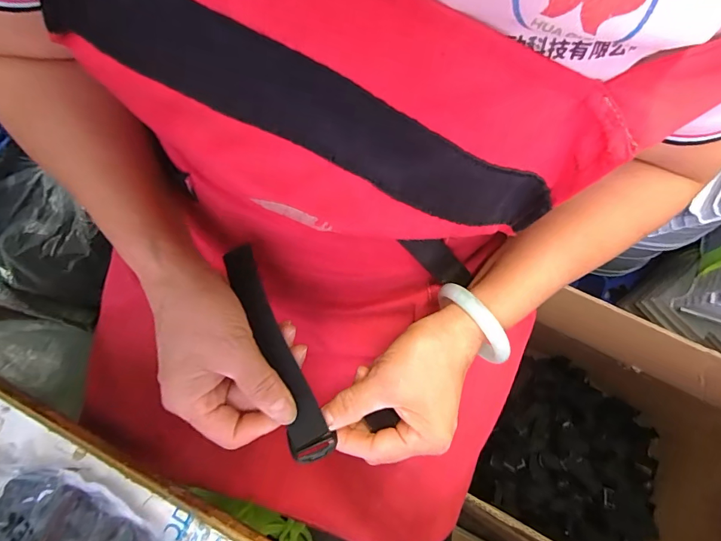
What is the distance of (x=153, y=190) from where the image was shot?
0.289 metres

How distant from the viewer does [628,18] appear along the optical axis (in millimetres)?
135

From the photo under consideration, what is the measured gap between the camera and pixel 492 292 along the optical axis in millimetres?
270

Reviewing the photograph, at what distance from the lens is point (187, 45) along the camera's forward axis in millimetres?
180

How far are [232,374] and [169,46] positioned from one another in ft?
0.570

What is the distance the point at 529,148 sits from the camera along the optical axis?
7.62 inches

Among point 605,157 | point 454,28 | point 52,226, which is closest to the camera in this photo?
point 454,28

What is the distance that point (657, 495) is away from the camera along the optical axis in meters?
0.801

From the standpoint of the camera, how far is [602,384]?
0.900 m

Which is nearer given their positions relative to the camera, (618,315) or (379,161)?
(379,161)

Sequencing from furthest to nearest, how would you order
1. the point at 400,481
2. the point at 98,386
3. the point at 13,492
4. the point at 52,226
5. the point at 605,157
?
the point at 52,226, the point at 98,386, the point at 400,481, the point at 13,492, the point at 605,157

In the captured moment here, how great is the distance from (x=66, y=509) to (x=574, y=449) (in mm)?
842

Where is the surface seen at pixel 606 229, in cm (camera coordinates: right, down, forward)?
(17.6, -2.9, 27.3)

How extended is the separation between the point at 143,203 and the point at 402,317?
0.709 ft

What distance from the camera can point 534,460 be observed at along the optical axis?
2.557 feet

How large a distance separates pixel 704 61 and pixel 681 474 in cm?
95.5

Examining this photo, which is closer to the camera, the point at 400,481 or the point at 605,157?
the point at 605,157

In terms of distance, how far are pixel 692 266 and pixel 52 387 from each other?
3.689ft

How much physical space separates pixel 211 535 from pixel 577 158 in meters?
0.340

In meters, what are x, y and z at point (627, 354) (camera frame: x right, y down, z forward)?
(0.493, 0.156, 0.696)

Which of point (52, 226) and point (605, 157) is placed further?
point (52, 226)

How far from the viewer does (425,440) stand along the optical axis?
244 millimetres

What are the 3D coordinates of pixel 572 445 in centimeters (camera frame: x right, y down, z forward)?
(44.0, 36.2, 78.2)
